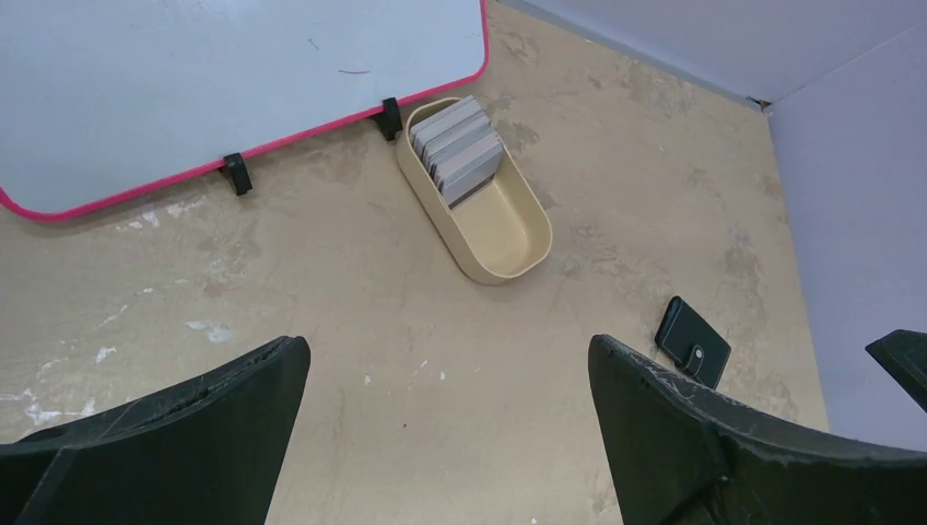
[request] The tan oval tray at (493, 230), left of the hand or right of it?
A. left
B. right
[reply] B. right
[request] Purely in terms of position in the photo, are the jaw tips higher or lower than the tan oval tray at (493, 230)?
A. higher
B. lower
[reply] B. lower
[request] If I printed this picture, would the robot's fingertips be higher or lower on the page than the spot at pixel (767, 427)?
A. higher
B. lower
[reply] A. higher
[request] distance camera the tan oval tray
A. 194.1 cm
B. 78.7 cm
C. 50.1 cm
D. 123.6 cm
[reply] C. 50.1 cm
